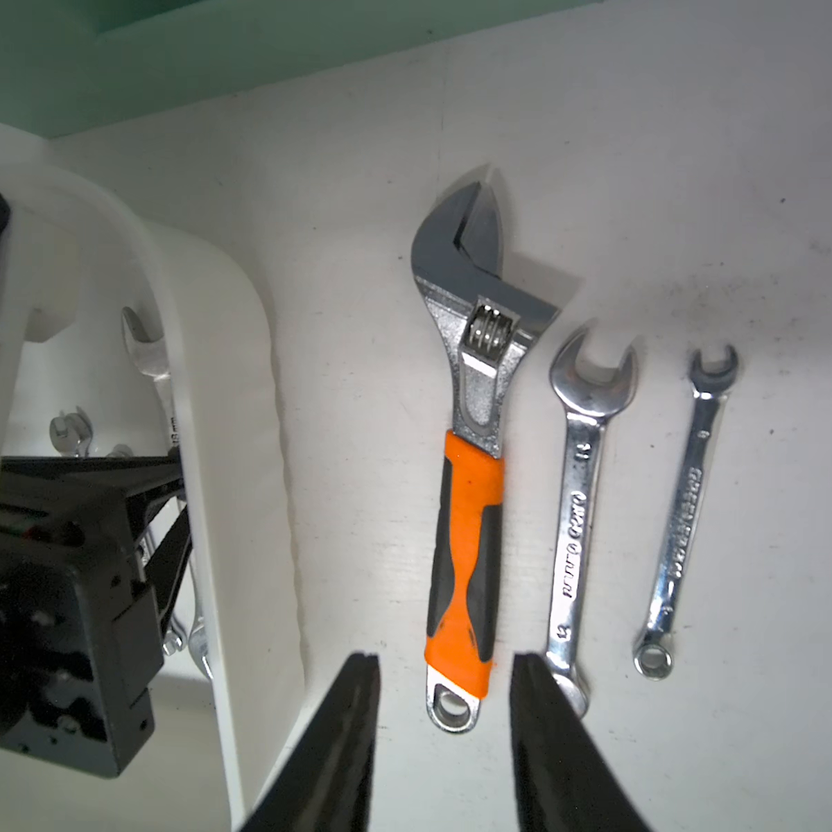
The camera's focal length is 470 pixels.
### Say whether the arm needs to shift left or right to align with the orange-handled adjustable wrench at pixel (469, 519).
Right, I think.

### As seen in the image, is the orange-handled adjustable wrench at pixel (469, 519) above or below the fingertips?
In the image, the orange-handled adjustable wrench at pixel (469, 519) is above the fingertips.

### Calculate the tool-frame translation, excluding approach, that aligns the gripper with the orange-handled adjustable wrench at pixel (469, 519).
You'd move 1.3 centimetres to the right and 2.3 centimetres down.

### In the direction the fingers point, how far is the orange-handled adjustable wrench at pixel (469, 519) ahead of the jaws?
Approximately 7.7 centimetres.

